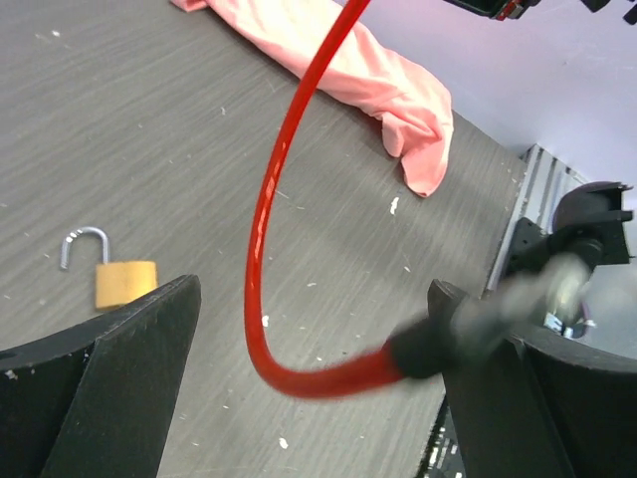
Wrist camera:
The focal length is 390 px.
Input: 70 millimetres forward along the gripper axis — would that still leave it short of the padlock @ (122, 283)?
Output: Yes
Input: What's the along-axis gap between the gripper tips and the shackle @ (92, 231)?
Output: Approx. 14.8 centimetres
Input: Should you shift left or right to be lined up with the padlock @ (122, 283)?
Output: Left
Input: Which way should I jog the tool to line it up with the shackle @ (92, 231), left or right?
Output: Left
